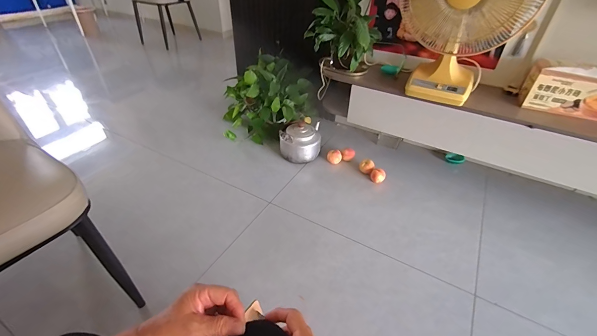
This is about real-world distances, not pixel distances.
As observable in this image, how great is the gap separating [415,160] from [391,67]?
1.569 ft

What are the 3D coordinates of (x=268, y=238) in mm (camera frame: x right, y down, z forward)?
(-104, 245, 1005)

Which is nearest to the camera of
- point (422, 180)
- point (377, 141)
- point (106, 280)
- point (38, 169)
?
point (38, 169)

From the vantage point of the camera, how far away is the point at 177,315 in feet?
1.140

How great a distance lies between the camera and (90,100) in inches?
72.31

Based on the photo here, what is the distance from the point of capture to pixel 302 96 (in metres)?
1.502

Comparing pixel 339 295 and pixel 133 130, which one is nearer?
pixel 339 295

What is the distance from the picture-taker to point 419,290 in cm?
89.6

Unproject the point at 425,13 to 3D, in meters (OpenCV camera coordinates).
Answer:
(0.426, -0.518, 0.975)

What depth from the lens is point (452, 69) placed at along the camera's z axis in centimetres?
114.9

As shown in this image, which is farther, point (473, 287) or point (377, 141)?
point (377, 141)

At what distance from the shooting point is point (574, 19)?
3.718 ft

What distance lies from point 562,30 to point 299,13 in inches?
45.15

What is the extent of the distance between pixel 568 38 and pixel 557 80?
332 mm

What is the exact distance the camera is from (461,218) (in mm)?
1170

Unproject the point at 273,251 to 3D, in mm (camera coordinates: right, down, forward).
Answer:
(-86, 282, 981)

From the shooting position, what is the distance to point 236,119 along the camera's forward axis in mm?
1560

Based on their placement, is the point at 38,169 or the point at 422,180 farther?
the point at 422,180

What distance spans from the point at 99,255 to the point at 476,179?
148.4 cm

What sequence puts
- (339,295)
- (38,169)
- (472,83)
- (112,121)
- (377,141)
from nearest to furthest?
(38,169)
(339,295)
(472,83)
(377,141)
(112,121)

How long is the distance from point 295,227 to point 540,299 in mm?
796

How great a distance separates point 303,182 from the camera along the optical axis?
131.3 cm

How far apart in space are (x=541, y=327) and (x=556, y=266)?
29.8cm
